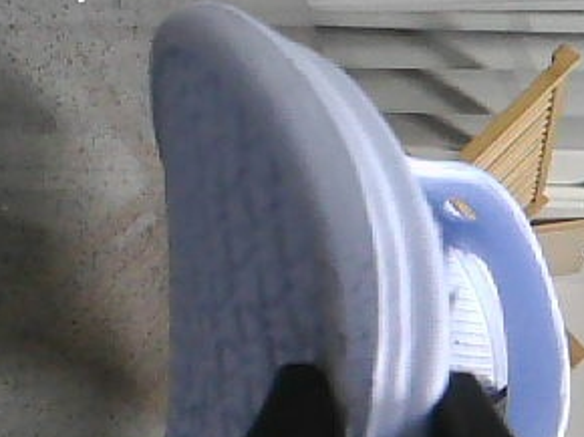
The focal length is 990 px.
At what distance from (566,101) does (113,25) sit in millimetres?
814

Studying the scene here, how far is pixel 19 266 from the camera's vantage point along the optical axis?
0.402 meters

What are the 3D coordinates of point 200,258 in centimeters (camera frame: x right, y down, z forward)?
(-1.7, 0.7, 18.5)

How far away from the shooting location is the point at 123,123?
503mm

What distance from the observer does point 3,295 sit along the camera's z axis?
1.280ft

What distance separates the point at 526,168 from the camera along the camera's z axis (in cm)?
119.7

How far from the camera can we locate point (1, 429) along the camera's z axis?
39.5cm

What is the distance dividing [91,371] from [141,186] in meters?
0.104

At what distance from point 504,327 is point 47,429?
0.253 m

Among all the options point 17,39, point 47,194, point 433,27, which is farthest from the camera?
point 433,27

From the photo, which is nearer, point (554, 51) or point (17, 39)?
point (17, 39)

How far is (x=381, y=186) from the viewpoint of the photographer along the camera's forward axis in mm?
118

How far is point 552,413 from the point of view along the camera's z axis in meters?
0.244

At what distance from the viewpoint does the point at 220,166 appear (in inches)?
6.33

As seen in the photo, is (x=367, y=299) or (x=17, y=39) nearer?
(x=367, y=299)

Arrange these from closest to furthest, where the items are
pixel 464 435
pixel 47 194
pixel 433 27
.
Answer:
pixel 464 435, pixel 47 194, pixel 433 27

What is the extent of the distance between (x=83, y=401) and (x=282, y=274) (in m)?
0.360

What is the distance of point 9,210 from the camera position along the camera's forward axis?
391 millimetres

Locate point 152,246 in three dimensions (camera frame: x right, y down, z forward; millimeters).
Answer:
(-77, 15, 558)

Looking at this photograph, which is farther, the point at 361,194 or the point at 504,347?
the point at 504,347

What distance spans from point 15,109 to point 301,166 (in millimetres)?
289

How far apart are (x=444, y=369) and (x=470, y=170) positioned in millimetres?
128

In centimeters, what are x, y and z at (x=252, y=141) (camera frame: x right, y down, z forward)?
(-0.6, -1.1, 14.1)
